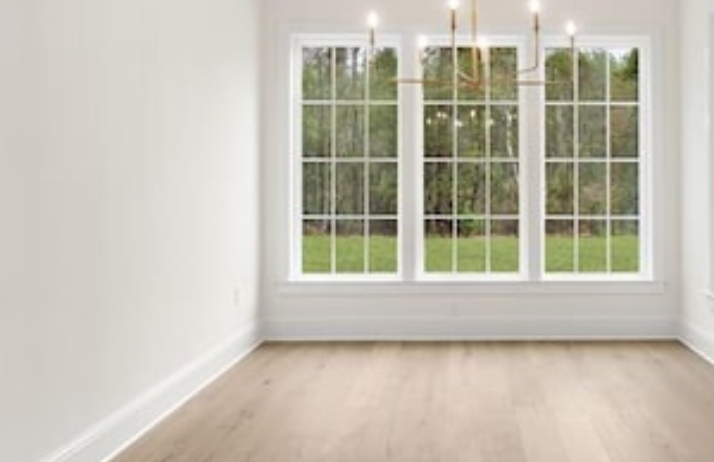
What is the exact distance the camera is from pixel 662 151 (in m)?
5.85

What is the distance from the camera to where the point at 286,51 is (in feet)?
20.2

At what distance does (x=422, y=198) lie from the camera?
20.3 feet

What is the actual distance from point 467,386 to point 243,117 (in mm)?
2378

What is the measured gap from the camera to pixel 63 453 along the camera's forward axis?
3.21 metres

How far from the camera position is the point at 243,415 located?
4.20 m

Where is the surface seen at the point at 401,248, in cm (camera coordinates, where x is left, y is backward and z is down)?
(-34, -618, 13)

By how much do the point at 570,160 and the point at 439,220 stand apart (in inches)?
42.4

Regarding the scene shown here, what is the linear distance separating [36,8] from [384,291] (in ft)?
11.8

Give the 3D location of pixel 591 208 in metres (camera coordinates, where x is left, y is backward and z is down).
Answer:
(-1.76, -6.07, -0.17)

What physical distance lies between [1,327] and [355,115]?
3.81 metres

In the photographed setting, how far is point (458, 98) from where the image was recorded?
6.15 m

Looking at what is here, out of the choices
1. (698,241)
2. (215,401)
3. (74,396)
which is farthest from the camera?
(698,241)

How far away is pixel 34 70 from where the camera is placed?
2.99 meters

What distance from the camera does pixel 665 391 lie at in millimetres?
4378

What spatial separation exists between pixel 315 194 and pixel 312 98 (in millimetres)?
708

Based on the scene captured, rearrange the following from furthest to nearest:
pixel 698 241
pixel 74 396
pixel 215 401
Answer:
pixel 698 241 > pixel 215 401 > pixel 74 396

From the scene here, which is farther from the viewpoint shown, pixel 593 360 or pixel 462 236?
pixel 462 236

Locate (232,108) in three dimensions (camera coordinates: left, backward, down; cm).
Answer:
(77, -545, -78)

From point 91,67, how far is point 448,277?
11.0ft

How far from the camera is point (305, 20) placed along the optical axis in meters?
6.12

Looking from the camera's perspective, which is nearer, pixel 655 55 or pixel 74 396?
pixel 74 396

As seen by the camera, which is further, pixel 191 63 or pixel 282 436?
pixel 191 63
